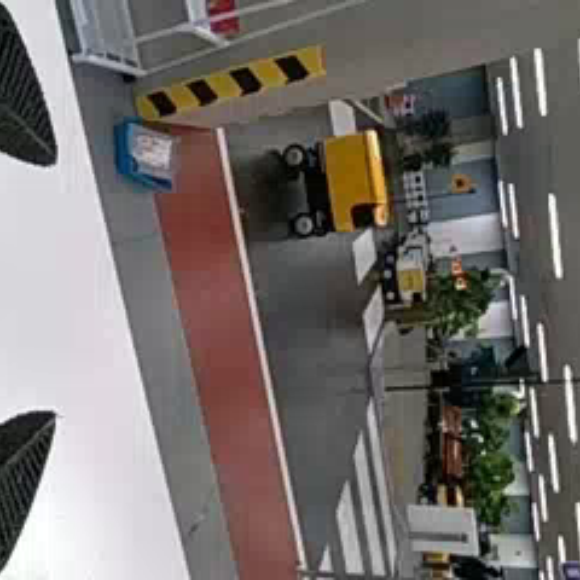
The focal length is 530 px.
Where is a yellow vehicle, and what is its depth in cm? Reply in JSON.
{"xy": [339, 165], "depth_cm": 396.4}
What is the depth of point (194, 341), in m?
2.456
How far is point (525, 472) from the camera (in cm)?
1067.8
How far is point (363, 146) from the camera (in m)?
3.890
